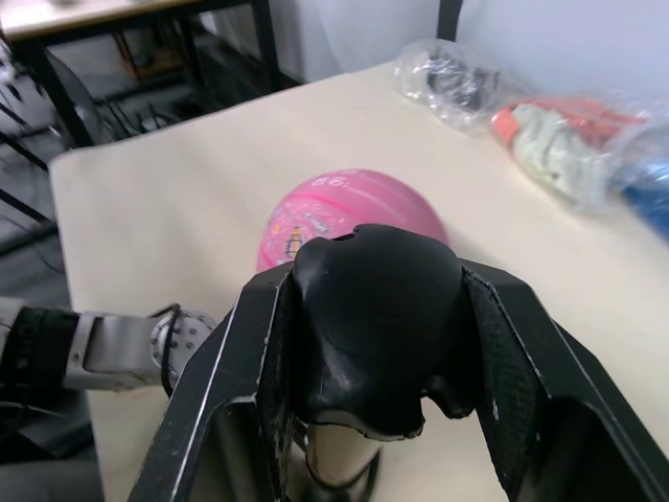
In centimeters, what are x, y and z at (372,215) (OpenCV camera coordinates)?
(2.9, -2.3, 31.2)

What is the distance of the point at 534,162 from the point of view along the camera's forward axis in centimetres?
57.0

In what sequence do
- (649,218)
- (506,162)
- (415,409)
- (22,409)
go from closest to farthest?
(415,409) → (22,409) → (649,218) → (506,162)

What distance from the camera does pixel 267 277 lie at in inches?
3.22

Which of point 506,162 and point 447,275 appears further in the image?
point 506,162

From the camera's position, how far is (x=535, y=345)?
6.1 cm

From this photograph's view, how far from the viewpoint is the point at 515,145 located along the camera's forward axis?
1.986ft

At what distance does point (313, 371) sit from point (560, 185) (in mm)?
568

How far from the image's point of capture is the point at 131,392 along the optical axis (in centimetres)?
39.4

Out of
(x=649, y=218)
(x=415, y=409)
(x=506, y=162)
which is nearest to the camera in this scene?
(x=415, y=409)

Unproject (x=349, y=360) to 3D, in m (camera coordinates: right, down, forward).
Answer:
(0.002, 0.019, 0.069)

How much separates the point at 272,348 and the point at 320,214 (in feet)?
0.848

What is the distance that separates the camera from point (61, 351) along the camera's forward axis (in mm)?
309

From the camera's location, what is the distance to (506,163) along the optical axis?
0.626 m

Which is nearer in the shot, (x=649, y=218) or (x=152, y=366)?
(x=152, y=366)

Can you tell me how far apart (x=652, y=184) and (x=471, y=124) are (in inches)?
11.15

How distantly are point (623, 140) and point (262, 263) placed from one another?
509 mm

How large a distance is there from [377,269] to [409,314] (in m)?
0.011

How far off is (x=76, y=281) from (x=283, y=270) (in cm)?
52.9

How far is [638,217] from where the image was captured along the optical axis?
0.529 meters

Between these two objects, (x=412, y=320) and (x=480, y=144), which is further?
(x=480, y=144)

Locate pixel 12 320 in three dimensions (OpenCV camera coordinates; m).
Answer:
(-0.246, 0.057, 0.303)

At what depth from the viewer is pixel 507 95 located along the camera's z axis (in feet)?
2.342
